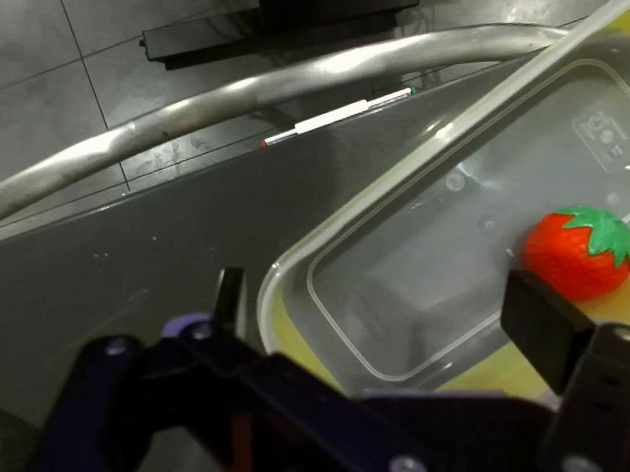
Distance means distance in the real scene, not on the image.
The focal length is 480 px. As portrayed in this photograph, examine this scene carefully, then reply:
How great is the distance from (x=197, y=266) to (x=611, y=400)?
203mm

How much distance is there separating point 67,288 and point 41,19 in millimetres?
1045

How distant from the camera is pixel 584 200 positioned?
0.844 feet

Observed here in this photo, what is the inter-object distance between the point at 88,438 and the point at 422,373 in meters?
0.210

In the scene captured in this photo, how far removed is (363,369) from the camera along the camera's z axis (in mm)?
262

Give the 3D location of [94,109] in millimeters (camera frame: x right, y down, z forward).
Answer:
(-492, -282, 1047)

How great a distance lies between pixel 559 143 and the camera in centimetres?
25.5

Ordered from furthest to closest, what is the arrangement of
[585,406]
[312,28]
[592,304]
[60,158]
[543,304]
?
[312,28] → [60,158] → [592,304] → [543,304] → [585,406]

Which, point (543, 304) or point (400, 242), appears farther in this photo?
point (400, 242)

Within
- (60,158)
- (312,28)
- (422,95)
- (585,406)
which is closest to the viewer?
(585,406)

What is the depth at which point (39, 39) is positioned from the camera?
1.039m

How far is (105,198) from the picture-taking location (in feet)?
3.379

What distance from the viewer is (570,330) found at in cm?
12.9

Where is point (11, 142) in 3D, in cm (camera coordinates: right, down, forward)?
(-69.2, -21.4, 106.2)

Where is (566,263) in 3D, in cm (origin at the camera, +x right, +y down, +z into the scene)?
(11.2, 1.2, 22.2)

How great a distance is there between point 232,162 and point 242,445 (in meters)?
0.178

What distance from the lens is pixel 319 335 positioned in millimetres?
259

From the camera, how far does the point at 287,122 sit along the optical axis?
1024 mm

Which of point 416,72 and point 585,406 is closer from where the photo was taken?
point 585,406

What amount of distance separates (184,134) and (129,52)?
2.732 feet

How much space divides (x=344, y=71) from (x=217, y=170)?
13.2 centimetres

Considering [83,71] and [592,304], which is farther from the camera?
[83,71]

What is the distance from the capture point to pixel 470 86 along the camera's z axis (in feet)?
0.826
